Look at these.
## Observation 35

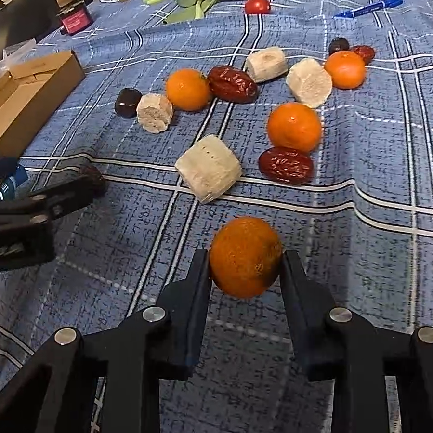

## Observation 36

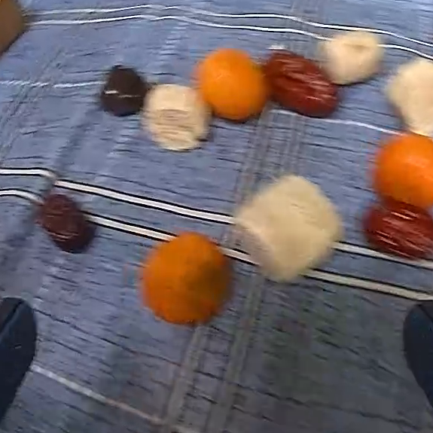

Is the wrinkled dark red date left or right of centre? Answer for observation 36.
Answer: right
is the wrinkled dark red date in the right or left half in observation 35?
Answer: right
